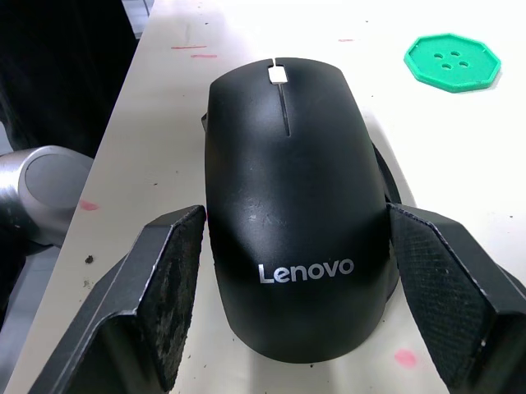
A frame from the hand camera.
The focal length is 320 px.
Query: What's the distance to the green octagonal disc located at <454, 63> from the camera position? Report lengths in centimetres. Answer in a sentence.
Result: The green octagonal disc located at <454, 63> lies at roughly 17.0 centimetres from the camera.
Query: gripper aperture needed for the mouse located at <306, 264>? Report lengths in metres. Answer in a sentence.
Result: Edge to edge, the mouse located at <306, 264> spans 0.060 metres.
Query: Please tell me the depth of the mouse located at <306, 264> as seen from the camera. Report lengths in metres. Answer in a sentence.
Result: From where the picture was taken, the mouse located at <306, 264> is about 0.090 metres away.
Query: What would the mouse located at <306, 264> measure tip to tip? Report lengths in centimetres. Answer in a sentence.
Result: The physical length of the mouse located at <306, 264> comes to roughly 11.1 centimetres.
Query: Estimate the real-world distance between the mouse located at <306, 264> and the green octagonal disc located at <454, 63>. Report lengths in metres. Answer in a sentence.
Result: Between the mouse located at <306, 264> and the green octagonal disc located at <454, 63>, the distance is 0.150 metres.
